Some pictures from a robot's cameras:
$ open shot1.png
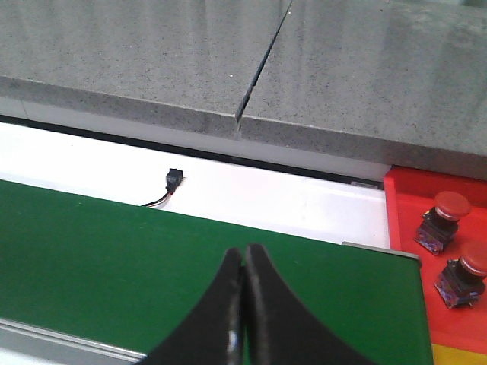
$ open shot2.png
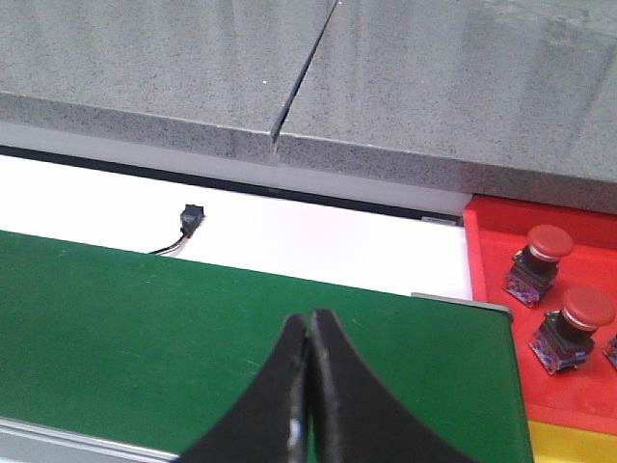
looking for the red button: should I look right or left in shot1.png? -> right
